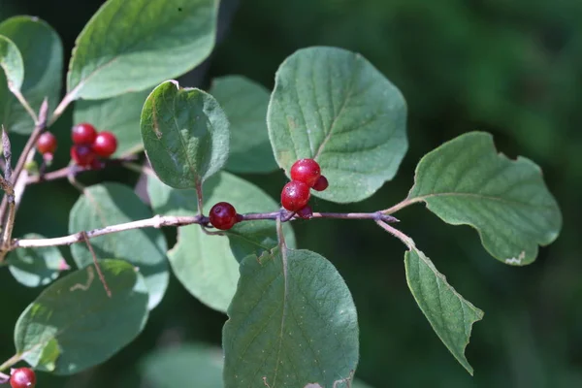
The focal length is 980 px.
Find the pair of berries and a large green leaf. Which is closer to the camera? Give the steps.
Pair of berries: at (303, 186), depth: about 23.9 cm
Large green leaf: at (488, 196), depth: about 27.0 cm
Compare the depths: 23.9 < 27.0
Closer to the camera: pair of berries
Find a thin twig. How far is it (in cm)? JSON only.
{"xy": [179, 223], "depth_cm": 23.5}
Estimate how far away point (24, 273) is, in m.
0.28
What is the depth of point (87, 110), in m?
0.31
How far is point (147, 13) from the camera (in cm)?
28.5
